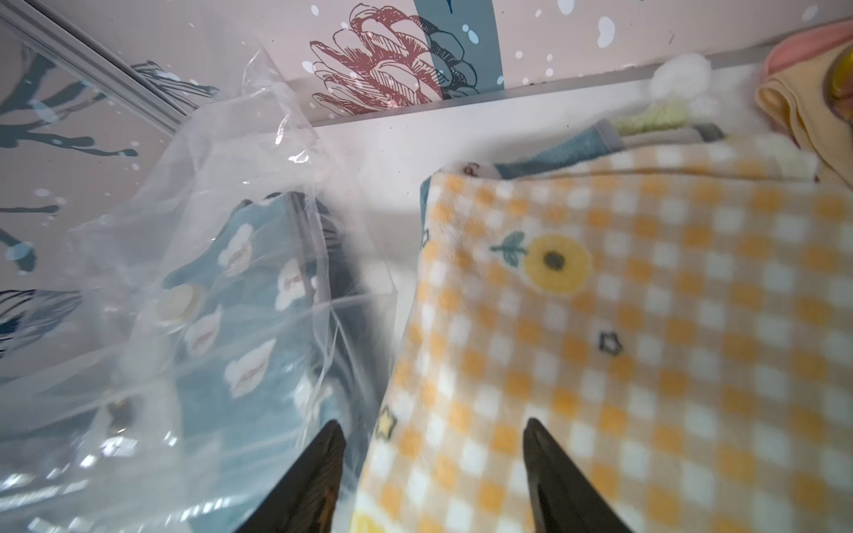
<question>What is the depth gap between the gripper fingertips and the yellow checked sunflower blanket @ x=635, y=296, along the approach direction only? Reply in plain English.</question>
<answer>7.2 centimetres in the pointing direction.</answer>
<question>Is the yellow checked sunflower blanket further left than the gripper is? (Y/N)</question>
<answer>N</answer>
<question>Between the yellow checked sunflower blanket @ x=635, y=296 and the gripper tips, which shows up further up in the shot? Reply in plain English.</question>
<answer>In the shot, the yellow checked sunflower blanket @ x=635, y=296 appears further up.</answer>
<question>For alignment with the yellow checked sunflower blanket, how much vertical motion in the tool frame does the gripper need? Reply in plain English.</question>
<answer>Roughly 0.3 centimetres up.</answer>
